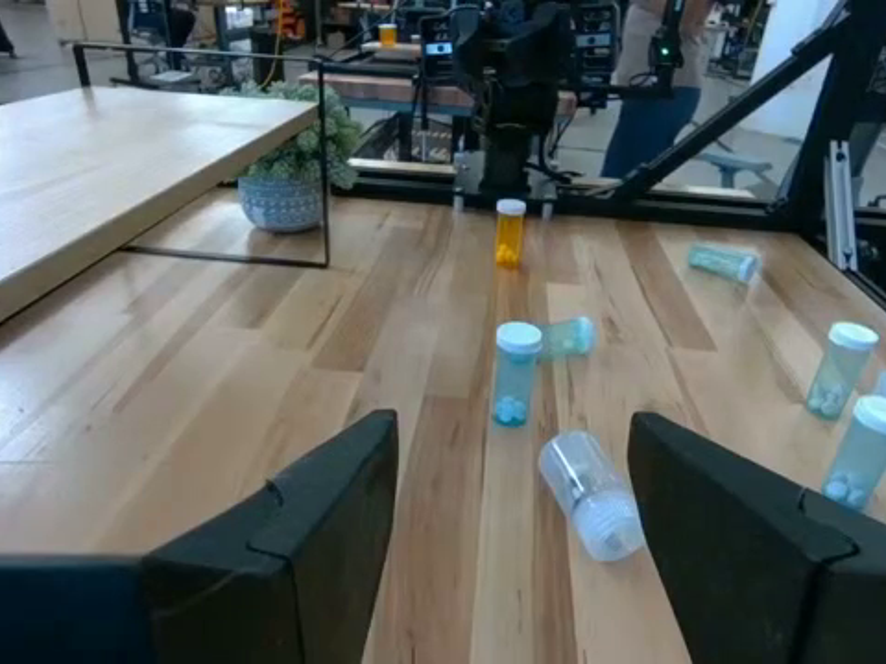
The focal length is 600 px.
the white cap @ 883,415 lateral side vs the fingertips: right
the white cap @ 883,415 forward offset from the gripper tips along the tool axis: 173 millimeters
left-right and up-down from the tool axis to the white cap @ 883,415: right 199 millimeters and down 85 millimeters
